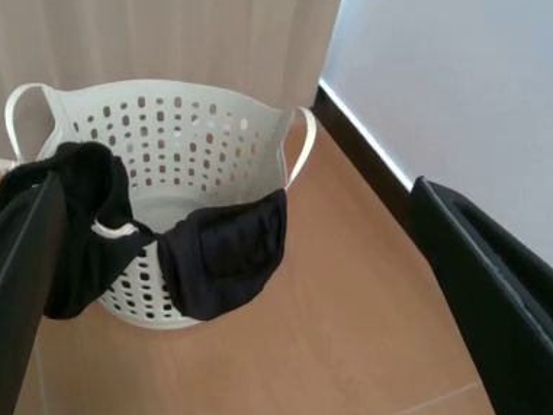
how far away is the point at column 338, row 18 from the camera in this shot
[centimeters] about 118.8cm
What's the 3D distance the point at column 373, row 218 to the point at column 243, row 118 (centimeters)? about 43.7cm
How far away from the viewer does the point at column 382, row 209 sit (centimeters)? about 117.5cm
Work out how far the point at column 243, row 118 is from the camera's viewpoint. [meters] about 0.885m
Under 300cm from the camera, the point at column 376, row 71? yes
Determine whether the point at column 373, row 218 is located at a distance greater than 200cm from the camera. no
